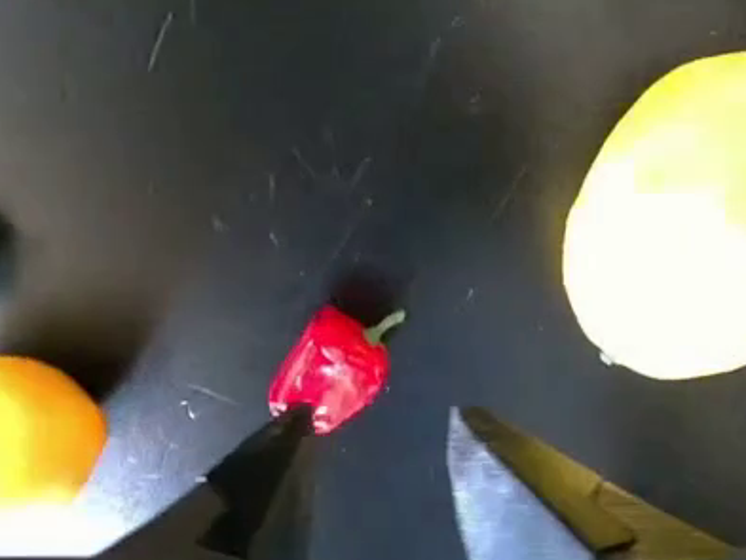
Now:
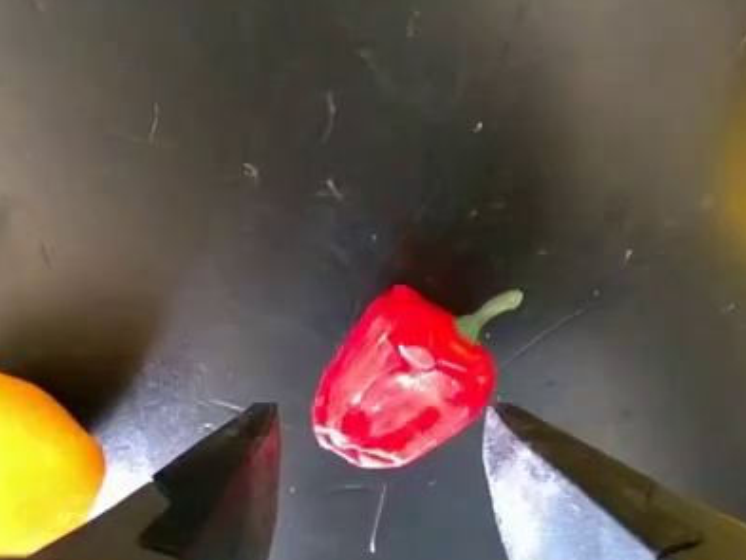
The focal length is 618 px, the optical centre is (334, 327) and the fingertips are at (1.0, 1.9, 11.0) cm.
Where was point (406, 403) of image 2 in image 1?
[329, 386]
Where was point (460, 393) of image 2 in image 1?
[364, 380]
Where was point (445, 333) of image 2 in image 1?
[356, 339]
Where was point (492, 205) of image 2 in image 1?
[380, 256]
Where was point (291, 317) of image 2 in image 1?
[247, 323]
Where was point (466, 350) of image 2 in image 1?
[368, 350]
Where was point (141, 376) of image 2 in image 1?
[137, 363]
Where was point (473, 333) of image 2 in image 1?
[375, 339]
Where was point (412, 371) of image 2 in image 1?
[332, 364]
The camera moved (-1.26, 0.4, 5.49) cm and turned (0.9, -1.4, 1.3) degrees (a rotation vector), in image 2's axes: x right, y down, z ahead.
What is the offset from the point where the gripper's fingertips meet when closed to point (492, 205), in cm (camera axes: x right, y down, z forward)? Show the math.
Match in image 1: (380, 256)
Lens distortion: small
With the camera's turn undone = (380, 256) rotated by (-0.9, 1.4, -1.3) degrees = (394, 264)
Shift in x = 394 - 492 = -98 px
Pixels from centre = 394 - 334 = 60 px
Depth = (focal length * move right - pixels from centre * move ahead) / shift = (618 * (-1.26) - 60 * 5.49) / (-98) = (-778.68 - 329.4) / (-98) = -1108.08 / (-98) = 11.3 cm
Right of the camera = (x - centre x) * depth / focal length = (492 - 334) * 11.3 / 618 = 2.9 cm
Down from the camera = (y - centre y) * depth / focal length = (205 - 327) * 11.3 / 618 = -2.2 cm
Offset = (right, down, depth) - fingertips = (2.9, -2.2, 11.3) - (1.0, 1.9, 11.0) = (1.9, -4.1, 0.3) cm
Is that point where the fingertips would close? no
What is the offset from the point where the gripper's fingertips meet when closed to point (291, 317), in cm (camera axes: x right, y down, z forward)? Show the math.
Match in image 1: (247, 323)
Lens distortion: small
With the camera's turn undone = (247, 323) rotated by (-0.9, 1.4, -1.3) degrees = (262, 335)
Shift in x = 262 - 291 = -29 px
Pixels from centre = 262 - 334 = -72 px
Depth = (focal length * move right - pixels from centre * move ahead) / shift = (618 * (-1.26) - (-72) * 5.49) / (-29) = (-778.68 - (-395.28)) / (-29) = -383.4 / (-29) = 13.2 cm
Right of the camera = (x - centre x) * depth / focal length = (291 - 334) * 13.2 / 618 = -0.9 cm
Down from the camera = (y - centre y) * depth / focal length = (317 - 327) * 13.2 / 618 = -0.2 cm
Offset = (right, down, depth) - fingertips = (-0.9, -0.2, 13.2) - (1.0, 1.9, 11.0) = (-1.9, -2.1, 2.2) cm
Is that point where the fingertips would close? no
